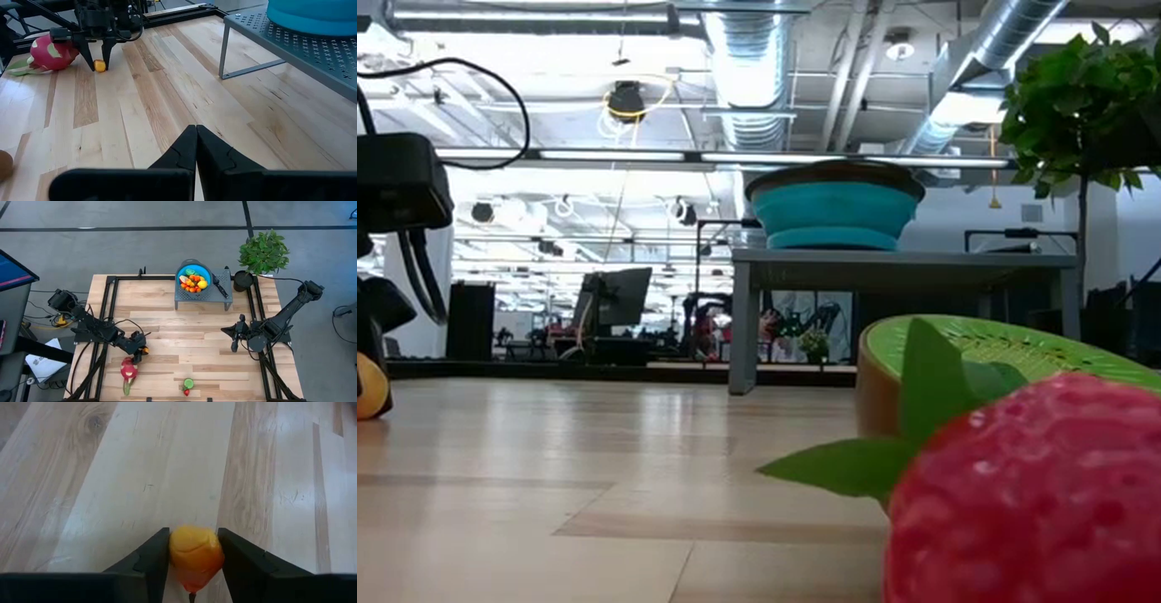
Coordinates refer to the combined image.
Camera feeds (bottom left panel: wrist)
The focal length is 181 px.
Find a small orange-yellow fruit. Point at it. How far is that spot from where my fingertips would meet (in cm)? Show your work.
Where the fingertips would meet: at (196, 535), depth ≈ 11.0 cm
Small orange-yellow fruit: at (195, 553), depth ≈ 8.6 cm
Ahead = object depth − fingertip depth = 8.6 − 11.0 = -2.4 cm
Right of the fingertips ≈ -0.3 cm
Down from the fingertips ≈ 0.5 cm
Total distance = √(ahead² + right² + down²) = √((-2.4)² + (-0.3)² + 0.5²) = 2.5 cm
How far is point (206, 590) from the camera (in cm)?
11.2
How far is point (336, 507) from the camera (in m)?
0.165
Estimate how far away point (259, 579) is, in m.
0.061
